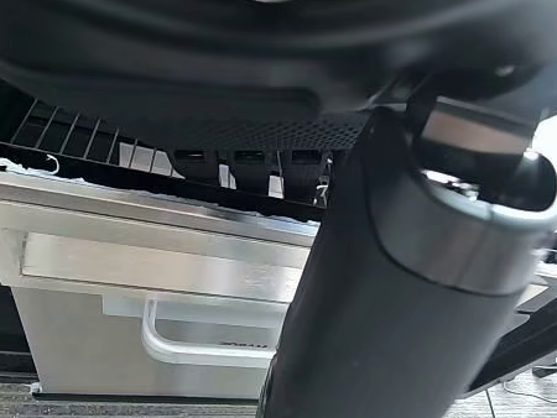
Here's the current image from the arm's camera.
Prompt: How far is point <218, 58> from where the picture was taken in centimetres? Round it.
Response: 5cm.

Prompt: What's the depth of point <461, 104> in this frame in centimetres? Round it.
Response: 6cm.

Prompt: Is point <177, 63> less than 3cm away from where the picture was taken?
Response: No.

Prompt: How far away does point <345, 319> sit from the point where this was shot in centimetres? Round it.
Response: 7cm.

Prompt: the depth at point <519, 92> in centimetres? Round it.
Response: 6cm.

